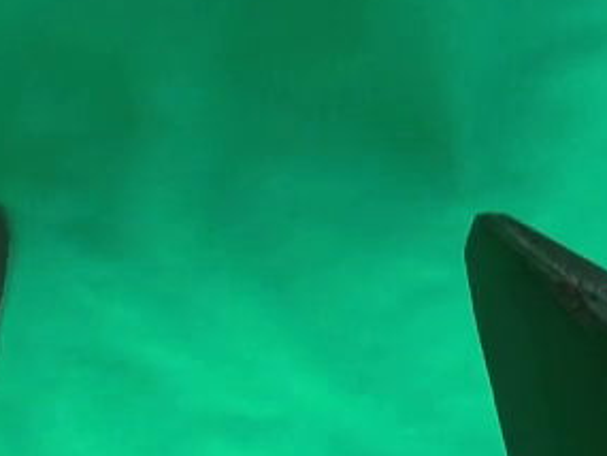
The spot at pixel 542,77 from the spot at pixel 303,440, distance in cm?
9.6

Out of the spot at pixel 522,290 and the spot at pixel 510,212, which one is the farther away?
spot at pixel 510,212

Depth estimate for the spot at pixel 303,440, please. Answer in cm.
19.5

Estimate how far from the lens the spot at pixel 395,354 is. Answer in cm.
18.6

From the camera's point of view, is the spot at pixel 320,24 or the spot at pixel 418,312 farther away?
spot at pixel 418,312

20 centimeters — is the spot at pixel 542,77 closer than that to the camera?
yes

